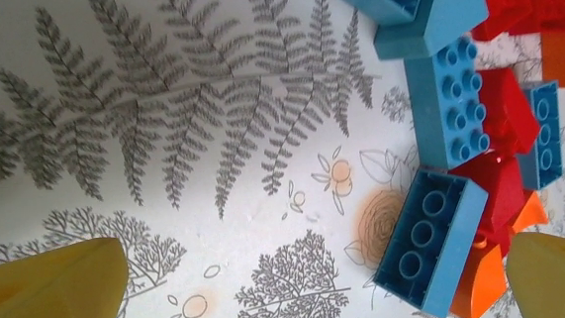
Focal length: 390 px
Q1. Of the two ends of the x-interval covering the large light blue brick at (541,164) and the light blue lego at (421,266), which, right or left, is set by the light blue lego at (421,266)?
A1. left

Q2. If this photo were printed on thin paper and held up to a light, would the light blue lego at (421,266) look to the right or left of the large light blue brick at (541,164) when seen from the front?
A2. left

